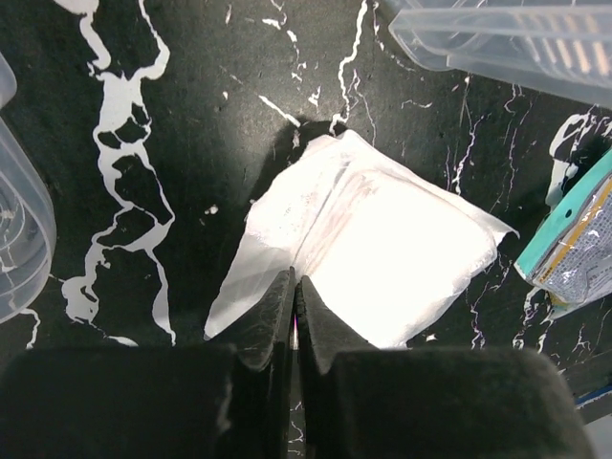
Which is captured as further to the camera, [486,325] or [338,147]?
[486,325]

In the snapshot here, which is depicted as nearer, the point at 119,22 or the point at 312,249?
the point at 119,22

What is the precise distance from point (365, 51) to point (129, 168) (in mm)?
85

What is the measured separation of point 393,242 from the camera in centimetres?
15.0

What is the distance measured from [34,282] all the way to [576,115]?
22.7 cm

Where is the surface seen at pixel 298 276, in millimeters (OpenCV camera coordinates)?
(0, 18, 149)

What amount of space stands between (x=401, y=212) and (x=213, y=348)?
0.400 ft

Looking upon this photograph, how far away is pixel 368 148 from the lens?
0.137m

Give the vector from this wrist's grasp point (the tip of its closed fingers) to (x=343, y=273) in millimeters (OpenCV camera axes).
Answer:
(20, -2, 4)

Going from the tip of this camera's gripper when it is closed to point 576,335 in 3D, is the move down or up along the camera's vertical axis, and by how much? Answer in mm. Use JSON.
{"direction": "down", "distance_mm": 57}

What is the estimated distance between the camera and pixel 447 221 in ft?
0.488

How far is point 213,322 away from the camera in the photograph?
0.514 ft

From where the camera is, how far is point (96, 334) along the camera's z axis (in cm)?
14.2

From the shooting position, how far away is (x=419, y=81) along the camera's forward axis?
0.134 meters

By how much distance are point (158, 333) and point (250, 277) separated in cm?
4.4

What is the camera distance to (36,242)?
0.117m

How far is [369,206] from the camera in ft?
0.463

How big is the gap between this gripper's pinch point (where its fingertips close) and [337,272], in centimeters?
1.8

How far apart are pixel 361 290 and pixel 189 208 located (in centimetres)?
7.8

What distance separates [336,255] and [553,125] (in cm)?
11.5

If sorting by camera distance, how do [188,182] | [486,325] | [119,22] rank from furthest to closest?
1. [486,325]
2. [188,182]
3. [119,22]

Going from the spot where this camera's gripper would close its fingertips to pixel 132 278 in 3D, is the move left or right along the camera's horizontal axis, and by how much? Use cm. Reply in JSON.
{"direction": "left", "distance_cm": 5.9}

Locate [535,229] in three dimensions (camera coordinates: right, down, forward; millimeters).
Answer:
(125, -1, 197)

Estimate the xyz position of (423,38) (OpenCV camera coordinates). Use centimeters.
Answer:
(4.1, -6.4, 12.4)

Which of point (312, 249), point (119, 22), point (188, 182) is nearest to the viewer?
point (119, 22)

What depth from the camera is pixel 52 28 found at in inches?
3.69

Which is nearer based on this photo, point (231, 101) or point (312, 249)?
point (231, 101)
